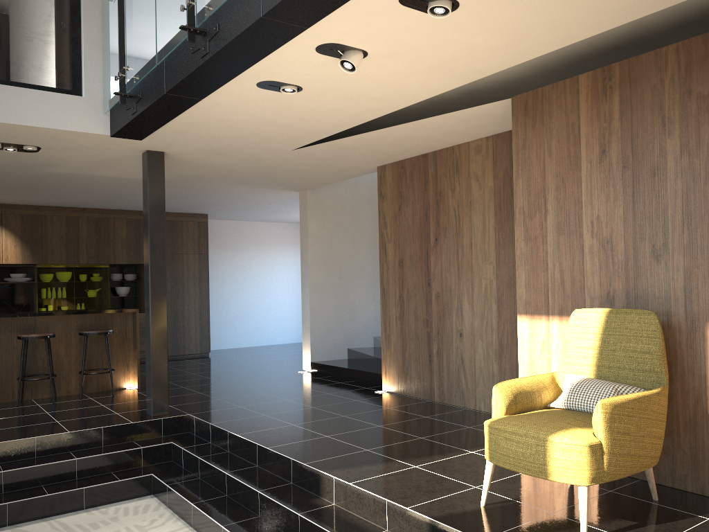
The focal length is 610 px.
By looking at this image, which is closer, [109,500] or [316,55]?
[316,55]

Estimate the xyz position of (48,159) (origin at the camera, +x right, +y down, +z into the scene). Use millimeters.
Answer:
(-3277, -1227, 6567)

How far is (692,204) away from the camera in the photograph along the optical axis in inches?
143

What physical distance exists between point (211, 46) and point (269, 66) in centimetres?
40

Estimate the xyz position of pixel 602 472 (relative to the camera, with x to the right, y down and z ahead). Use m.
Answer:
(1.23, 0.99, 3.06)

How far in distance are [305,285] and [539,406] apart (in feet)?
18.8

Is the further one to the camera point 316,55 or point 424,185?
point 424,185

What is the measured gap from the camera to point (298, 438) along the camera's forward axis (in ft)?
16.9

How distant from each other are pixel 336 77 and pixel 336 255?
5240mm

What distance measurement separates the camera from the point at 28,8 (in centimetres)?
2294

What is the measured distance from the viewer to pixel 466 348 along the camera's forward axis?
6229 millimetres

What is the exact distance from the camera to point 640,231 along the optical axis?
3887 mm

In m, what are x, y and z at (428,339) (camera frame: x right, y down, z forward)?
(0.80, 0.71, 6.69)

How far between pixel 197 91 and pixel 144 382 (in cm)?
525

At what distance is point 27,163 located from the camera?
22.0 ft

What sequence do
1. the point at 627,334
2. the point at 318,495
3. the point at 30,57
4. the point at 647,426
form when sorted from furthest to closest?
the point at 30,57, the point at 318,495, the point at 627,334, the point at 647,426

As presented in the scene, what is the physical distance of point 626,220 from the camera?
3.96 m

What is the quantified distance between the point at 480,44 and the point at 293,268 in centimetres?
1045

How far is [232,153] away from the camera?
647cm

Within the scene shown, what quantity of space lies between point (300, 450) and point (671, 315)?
2.81 m

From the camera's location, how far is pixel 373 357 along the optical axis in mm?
8219

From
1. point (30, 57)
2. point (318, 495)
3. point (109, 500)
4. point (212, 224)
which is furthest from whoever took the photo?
point (30, 57)

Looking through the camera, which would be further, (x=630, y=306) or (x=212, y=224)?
(x=212, y=224)
